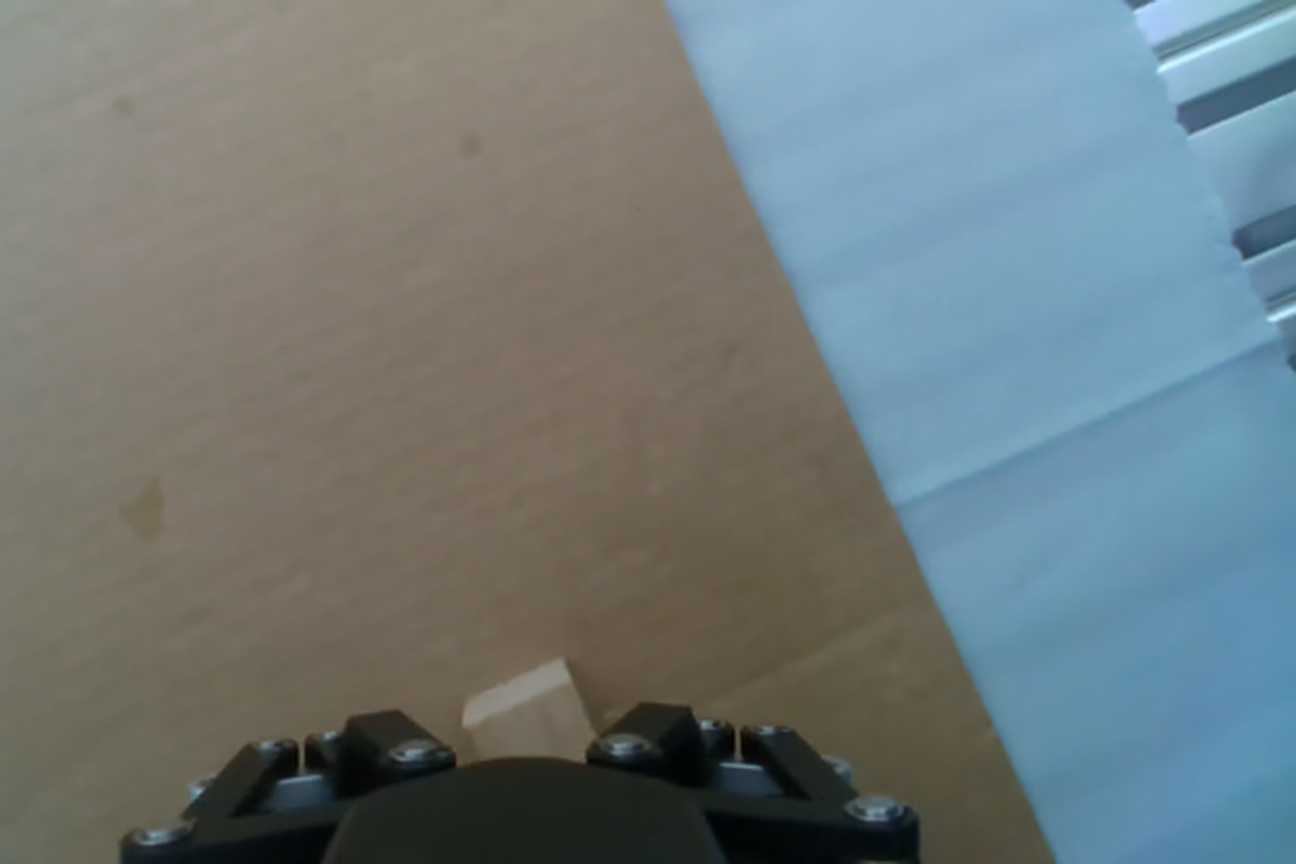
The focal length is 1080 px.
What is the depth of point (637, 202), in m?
0.300
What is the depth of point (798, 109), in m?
0.309
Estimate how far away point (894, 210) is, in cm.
30.9
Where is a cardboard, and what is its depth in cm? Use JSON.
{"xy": [315, 361], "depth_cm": 29.4}
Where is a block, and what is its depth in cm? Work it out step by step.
Position in the image: (529, 706)
Edges: (474, 746), (583, 702)
Size in the image = √((583 − 474)² + (746 − 702)²) = 118 px
Actual size ≈ 2.8 cm
Depth = focal length × actual size ÷ size in the image = 1080 × 2.8 ÷ 118 = 25.6 cm
